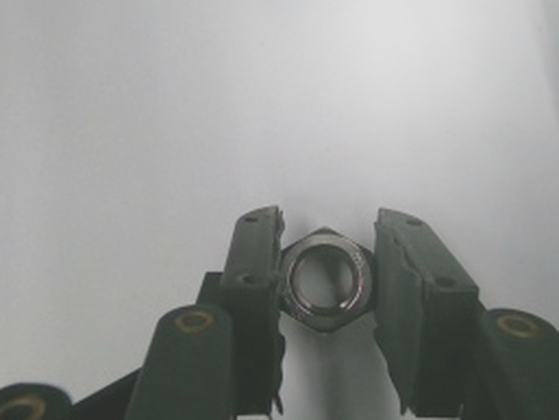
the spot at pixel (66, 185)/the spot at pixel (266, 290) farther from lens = the spot at pixel (66, 185)
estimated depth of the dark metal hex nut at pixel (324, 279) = 11.1 cm
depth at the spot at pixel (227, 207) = 11.9 cm
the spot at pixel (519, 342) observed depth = 6.1 cm
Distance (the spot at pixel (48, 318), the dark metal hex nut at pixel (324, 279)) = 7.2 cm
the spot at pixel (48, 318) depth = 12.1 cm
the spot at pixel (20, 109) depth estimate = 13.1 cm
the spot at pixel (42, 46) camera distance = 13.3 cm
